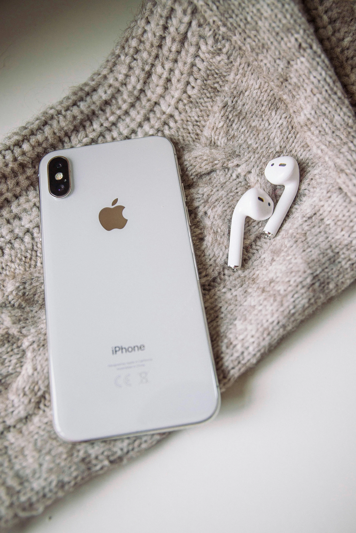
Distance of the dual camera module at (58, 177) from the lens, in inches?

8.9

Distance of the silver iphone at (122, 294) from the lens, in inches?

8.2

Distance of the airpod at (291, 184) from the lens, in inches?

8.6

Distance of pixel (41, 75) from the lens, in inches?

10.1

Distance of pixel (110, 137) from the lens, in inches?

9.4

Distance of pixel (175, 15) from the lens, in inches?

8.7

